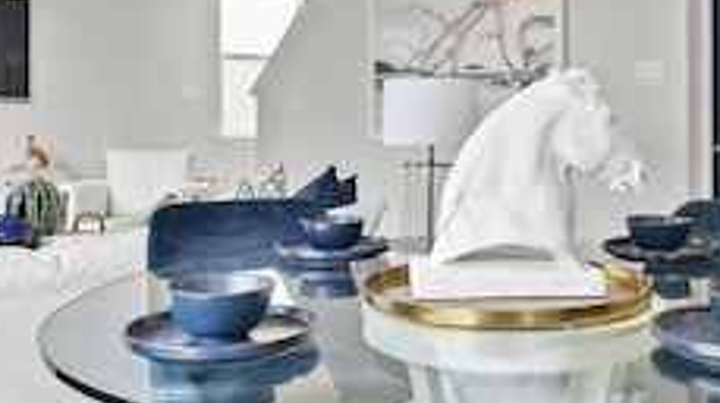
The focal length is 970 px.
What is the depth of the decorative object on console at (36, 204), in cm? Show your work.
Opposite edges: (39, 174), (39, 241)
Physical span ≈ 24.1 cm
Span in the image = 241 - 174 = 67 px
Depth = focal length · physical span / span in the image = 970 · 24.1 / 67 = 348.9 cm
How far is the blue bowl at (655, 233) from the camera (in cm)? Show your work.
Opposite edges: (625, 226), (692, 229)
Physical span ≈ 14.4 cm
Span in the image = √((692 - 625)² + (229 - 226)²) = 67 px
Depth = focal length · physical span / span in the image = 970 · 14.4 / 67 = 208.5 cm
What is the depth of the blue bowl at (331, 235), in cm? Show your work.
Opposite edges: (300, 233), (363, 233)
Physical span ≈ 13.5 cm
Span in the image = 363 - 300 = 63 px
Depth = focal length · physical span / span in the image = 970 · 13.5 / 63 = 207.9 cm
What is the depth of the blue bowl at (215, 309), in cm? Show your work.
Opposite edges: (169, 309), (271, 302)
Physical span ≈ 13.4 cm
Span in the image = √((271 - 169)² + (309 - 302)²) = 102 px
Depth = focal length · physical span / span in the image = 970 · 13.4 / 102 = 127.4 cm
